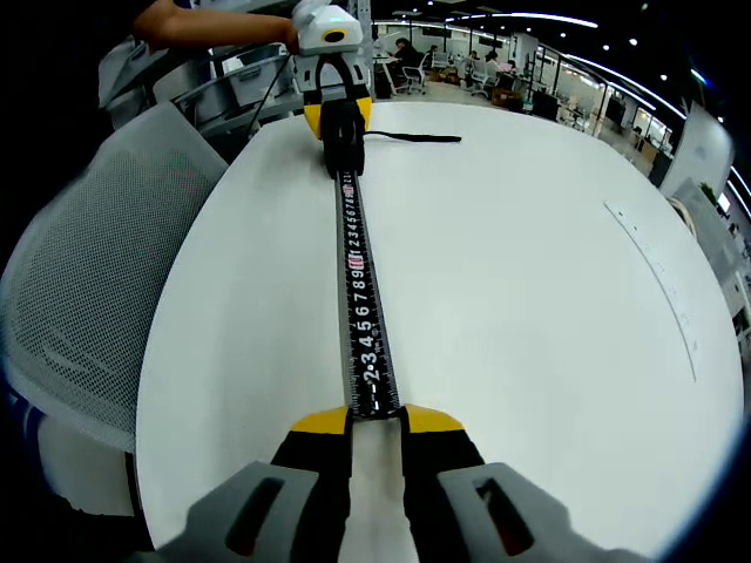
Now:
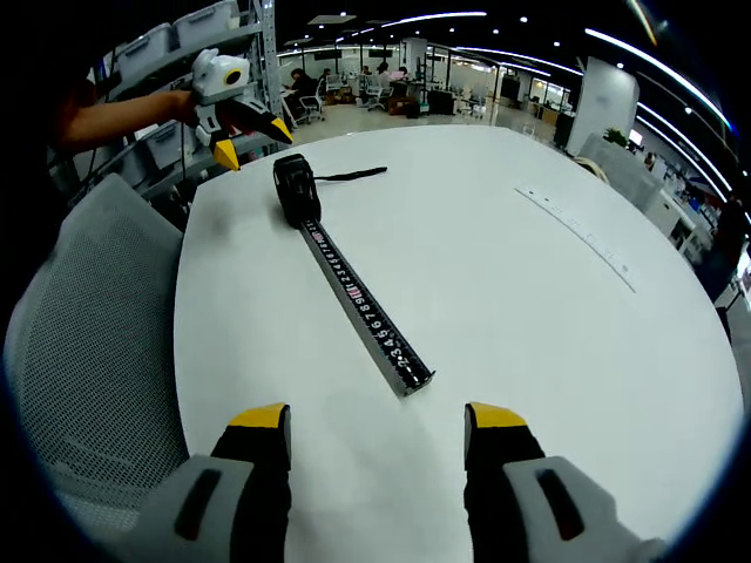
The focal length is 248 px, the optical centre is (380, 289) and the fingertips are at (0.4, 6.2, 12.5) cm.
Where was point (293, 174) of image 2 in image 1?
[338, 117]
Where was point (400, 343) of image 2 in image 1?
[380, 347]
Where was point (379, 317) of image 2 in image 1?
[371, 302]
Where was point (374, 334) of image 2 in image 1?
[352, 323]
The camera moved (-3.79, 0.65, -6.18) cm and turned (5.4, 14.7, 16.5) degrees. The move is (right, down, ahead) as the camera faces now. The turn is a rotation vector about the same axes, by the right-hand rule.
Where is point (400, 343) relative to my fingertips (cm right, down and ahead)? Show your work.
Match in image 1: (380, 347)
Lens distortion: small
With the camera's turn undone = (380, 347) rotated by (-5.4, -14.7, -16.5) degrees = (336, 381)
Shift in x = 336 - 400 = -64 px
Pixels from centre = 336 - 380 = -44 px
Depth = (focal length × move right - pixels from centre × move ahead) / shift = (248 × (-3.79) - (-44) × (-6.18)) / (-64) = (-939.92 - 271.92) / (-64) = -1211.84 / (-64) = 18.9 cm
Right of the camera = (x - centre x) × depth / focal length = (400 - 380) × 18.9 / 248 = 1.5 cm
Down from the camera = (y - centre y) × depth / focal length = (343 - 289) × 18.9 / 248 = 4.1 cm
Offset = (right, down, depth) - fingertips = (1.5, 4.1, 18.9) - (0.4, 6.2, 12.5) = (1.1, -2.1, 6.4) cm
If I closed now, would that point be between the fingertips? no
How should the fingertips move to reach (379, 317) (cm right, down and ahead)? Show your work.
Match in image 1: (371, 302)
Lens distortion: small
With the camera's turn undone = (371, 302) rotated by (-5.4, -14.7, -16.5) degrees = (314, 338)
Shift in x = 314 - 379 = -65 px
Pixels from centre = 314 - 380 = -66 px
Depth = (focal length × move right - pixels from centre × move ahead) / shift = (248 × (-3.79) - (-66) × (-6.18)) / (-65) = (-939.92 - 407.88) / (-65) = -1347.8 / (-65) = 20.7 cm
Right of the camera = (x - centre x) × depth / focal length = (379 - 380) × 20.7 / 248 = -0.1 cm
Down from the camera = (y - centre y) × depth / focal length = (317 - 289) × 20.7 / 248 = 2.3 cm
Offset = (right, down, depth) - fingertips = (-0.1, 2.3, 20.7) - (0.4, 6.2, 12.5) = (-0.5, -3.9, 8.2) cm
If I closed now, would that point be between the fingertips? no
